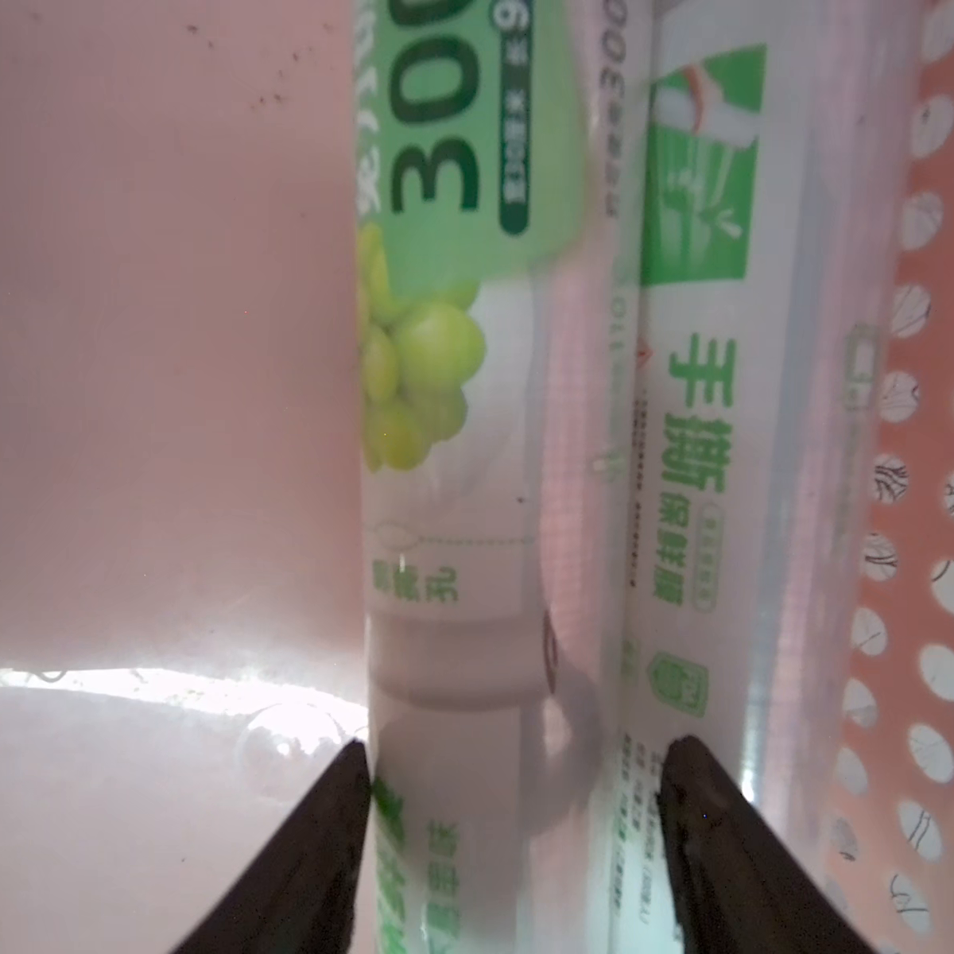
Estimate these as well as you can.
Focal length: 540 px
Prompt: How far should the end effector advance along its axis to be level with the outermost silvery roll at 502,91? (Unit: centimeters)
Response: around 1.9 centimeters

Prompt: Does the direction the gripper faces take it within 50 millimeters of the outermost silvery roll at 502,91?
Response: no

